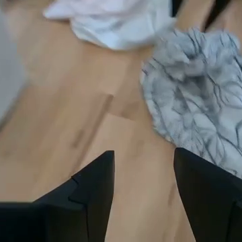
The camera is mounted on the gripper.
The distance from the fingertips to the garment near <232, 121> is 0.18 m.
